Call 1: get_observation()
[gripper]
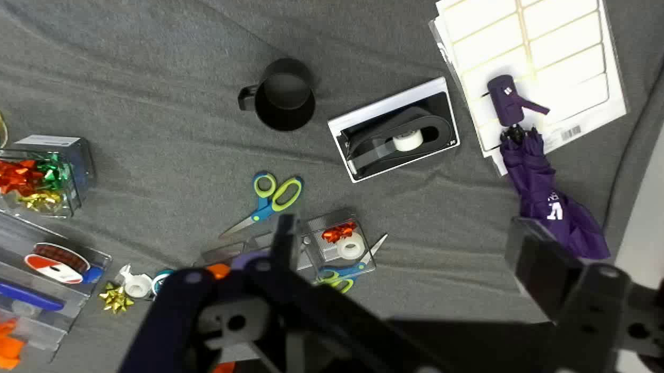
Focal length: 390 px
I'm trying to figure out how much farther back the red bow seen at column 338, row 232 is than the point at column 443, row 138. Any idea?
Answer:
13.5 centimetres
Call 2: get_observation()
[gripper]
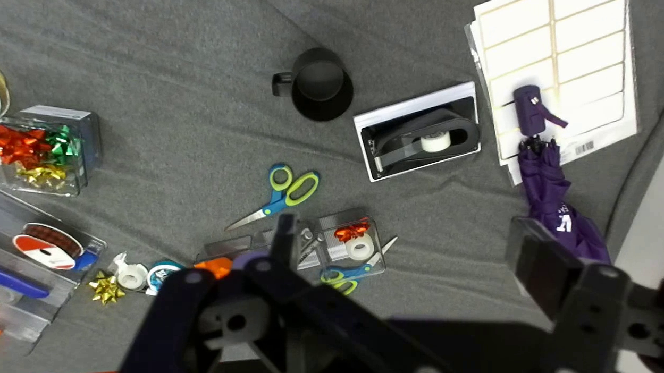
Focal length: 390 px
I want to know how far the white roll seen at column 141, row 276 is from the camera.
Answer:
77.5 centimetres
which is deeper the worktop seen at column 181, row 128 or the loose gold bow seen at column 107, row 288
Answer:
the loose gold bow
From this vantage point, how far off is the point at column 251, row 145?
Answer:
65.1 centimetres
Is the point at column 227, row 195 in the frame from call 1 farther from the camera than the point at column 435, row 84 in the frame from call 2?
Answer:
yes
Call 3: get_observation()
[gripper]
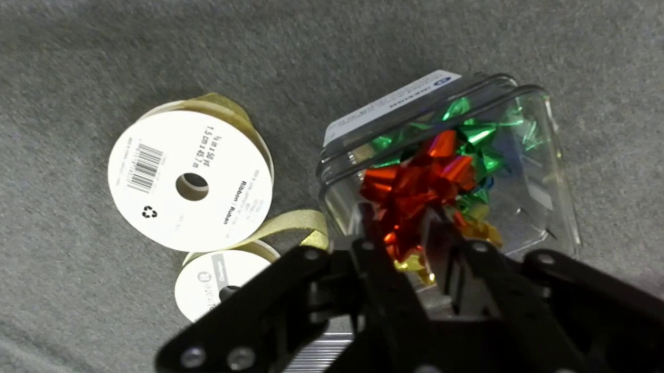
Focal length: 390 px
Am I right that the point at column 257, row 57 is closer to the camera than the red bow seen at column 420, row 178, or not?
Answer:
no
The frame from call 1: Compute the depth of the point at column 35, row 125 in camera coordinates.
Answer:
62.7 centimetres
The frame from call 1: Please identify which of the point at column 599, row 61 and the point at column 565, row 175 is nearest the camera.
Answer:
the point at column 599, row 61
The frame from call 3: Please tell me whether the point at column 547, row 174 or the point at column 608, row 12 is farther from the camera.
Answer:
the point at column 608, row 12
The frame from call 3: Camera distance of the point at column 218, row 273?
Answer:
28.6 centimetres
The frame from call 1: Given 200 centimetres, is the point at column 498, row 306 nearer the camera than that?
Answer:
yes
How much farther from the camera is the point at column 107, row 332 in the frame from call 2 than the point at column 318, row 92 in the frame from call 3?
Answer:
60.6 centimetres
